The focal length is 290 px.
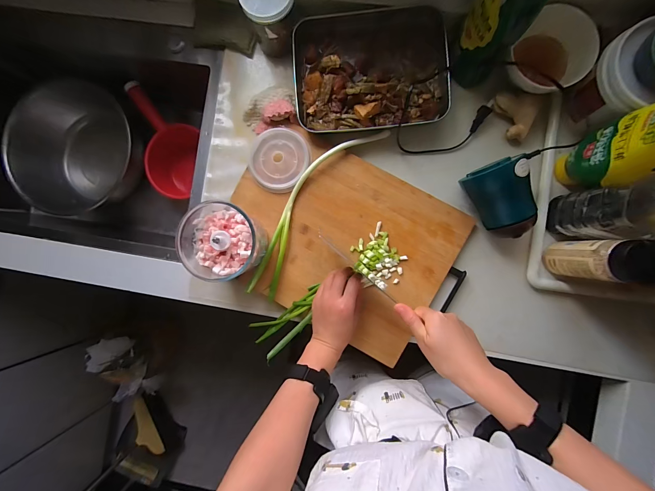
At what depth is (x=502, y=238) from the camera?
500 millimetres

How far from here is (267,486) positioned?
290 millimetres

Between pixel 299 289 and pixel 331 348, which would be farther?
pixel 299 289

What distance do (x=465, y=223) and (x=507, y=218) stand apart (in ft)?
0.204

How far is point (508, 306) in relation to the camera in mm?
518

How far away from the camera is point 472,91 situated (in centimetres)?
51.9

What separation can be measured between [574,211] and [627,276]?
12.4 centimetres

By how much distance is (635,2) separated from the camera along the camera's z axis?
42.2cm

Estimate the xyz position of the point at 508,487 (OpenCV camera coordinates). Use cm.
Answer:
(13.3, 17.7, 21.2)

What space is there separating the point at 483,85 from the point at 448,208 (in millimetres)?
228

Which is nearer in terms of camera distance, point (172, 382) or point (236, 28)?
point (236, 28)

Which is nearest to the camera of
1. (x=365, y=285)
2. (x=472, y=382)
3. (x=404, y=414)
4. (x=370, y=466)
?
(x=370, y=466)

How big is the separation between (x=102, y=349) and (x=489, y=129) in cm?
142.8

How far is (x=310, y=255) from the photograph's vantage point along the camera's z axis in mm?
519

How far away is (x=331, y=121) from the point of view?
1.671 ft

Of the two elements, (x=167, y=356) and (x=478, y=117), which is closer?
(x=478, y=117)

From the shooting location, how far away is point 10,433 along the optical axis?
904mm

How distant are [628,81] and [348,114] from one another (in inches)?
15.56

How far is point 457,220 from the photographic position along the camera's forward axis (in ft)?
1.633

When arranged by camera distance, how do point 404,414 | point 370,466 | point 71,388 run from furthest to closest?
point 71,388 → point 404,414 → point 370,466

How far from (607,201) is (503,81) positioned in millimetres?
254

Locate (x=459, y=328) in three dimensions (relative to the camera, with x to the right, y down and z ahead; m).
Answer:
(0.170, 0.106, 0.372)

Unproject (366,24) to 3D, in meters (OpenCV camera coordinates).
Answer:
(0.071, -0.402, 0.527)
